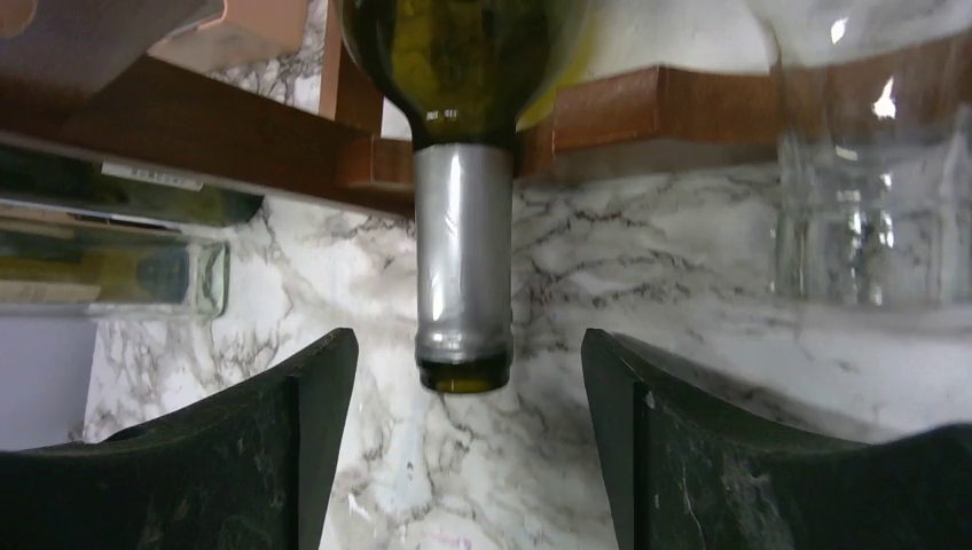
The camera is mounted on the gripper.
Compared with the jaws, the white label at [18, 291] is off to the left.
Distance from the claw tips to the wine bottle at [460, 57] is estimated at 8cm.
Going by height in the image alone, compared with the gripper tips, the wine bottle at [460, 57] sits higher.
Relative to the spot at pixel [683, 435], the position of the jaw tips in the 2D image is higher.
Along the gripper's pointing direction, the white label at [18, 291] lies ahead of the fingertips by 11cm.
